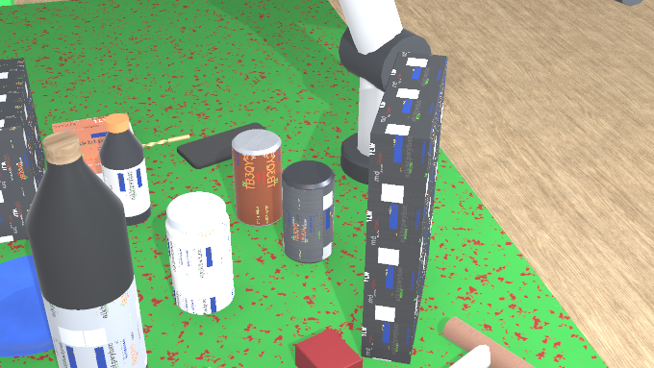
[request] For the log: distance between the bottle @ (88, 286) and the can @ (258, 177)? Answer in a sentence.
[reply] Going straight from the bottle @ (88, 286) to the can @ (258, 177) covers 376 mm.
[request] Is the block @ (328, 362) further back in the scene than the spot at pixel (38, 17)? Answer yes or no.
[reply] no
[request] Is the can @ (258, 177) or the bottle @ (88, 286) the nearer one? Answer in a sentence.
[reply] Comparing the can @ (258, 177) and the bottle @ (88, 286), the smaller distance from the camera belongs to the bottle.
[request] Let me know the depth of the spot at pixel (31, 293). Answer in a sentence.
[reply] The depth at the spot at pixel (31, 293) is 1005 mm.
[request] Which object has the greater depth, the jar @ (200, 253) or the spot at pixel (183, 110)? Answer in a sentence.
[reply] Of the pair the jar @ (200, 253) and the spot at pixel (183, 110), the one farther out is the spot at pixel (183, 110).
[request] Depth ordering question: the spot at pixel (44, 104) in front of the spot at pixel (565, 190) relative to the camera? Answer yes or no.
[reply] yes
